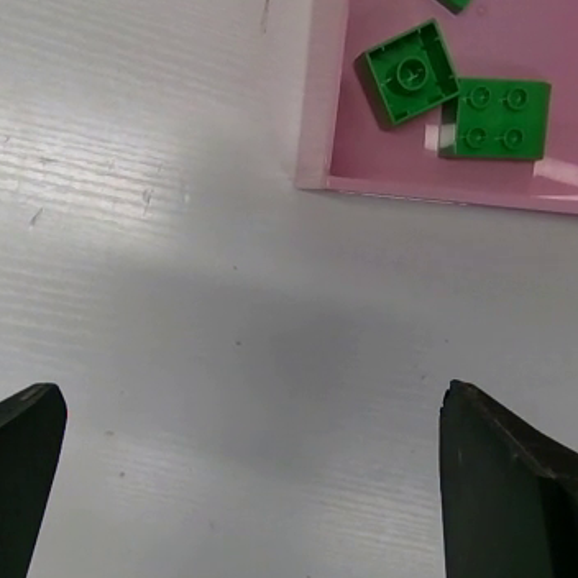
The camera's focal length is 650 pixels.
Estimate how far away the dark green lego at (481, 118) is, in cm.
27.9
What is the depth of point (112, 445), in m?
0.306
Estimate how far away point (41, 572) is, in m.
0.316
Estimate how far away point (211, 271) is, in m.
0.294
